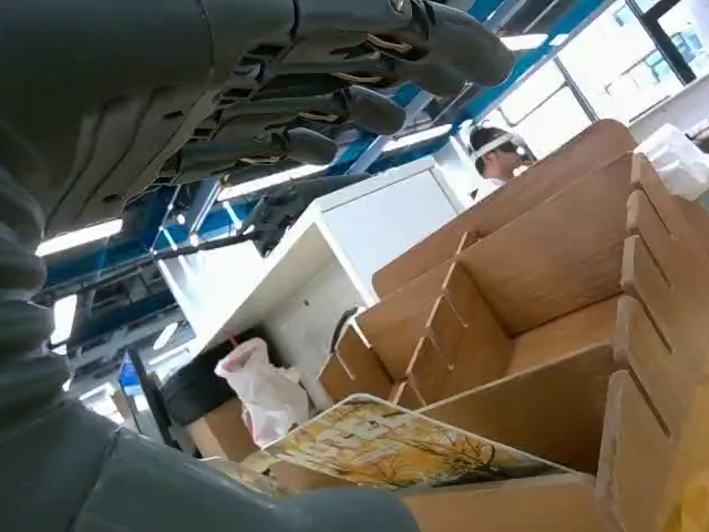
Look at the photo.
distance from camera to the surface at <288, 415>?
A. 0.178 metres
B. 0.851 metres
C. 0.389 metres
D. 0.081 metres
B.
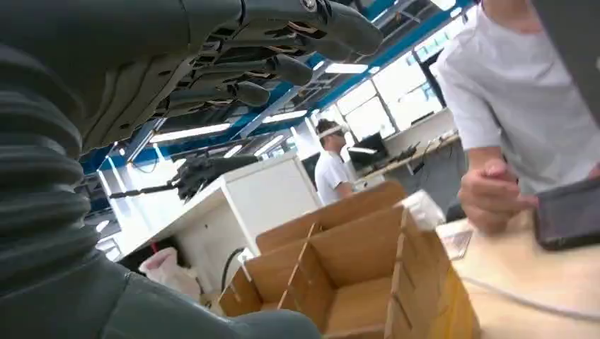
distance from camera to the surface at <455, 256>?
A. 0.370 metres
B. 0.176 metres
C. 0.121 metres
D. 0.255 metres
A.
